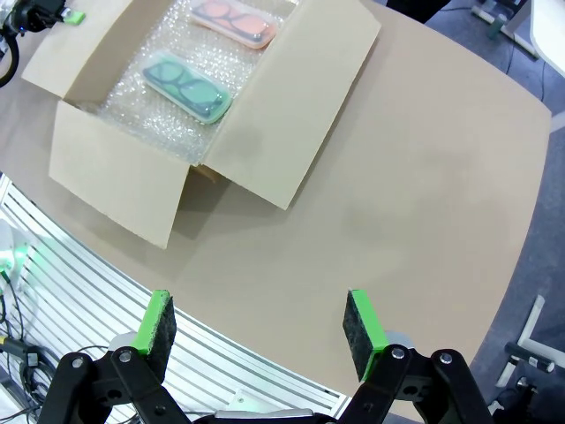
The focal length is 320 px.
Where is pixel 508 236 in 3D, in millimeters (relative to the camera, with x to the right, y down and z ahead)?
(350, 28, 408)

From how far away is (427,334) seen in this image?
1.323 ft

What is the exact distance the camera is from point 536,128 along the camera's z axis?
0.421 metres

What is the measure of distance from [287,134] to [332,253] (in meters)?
0.167

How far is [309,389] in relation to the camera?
1.767ft

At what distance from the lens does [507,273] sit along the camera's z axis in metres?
0.403

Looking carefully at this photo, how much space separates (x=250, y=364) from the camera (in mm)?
549

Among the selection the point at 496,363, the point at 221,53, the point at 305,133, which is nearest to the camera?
the point at 305,133

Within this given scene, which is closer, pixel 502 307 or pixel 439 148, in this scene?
pixel 439 148

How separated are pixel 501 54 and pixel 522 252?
3.577 ft

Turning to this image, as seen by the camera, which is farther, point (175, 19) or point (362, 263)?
point (175, 19)

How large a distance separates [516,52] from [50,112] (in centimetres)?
213.4

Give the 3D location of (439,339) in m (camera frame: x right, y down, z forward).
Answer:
(0.226, 0.176, 0.401)

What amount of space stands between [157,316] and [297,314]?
0.324m

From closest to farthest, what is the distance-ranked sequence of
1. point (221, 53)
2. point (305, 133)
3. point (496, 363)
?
point (305, 133) < point (221, 53) < point (496, 363)

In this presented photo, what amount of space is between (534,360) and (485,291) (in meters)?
1.085

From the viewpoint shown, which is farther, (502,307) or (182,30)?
(502,307)

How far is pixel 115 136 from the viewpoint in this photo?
347mm

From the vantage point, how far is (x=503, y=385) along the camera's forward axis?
1167 mm

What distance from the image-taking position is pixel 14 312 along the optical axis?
1.906 feet

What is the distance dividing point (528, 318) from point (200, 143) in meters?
1.665

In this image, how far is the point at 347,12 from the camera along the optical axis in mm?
386

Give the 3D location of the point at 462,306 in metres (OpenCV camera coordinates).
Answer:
(0.261, 0.128, 0.404)
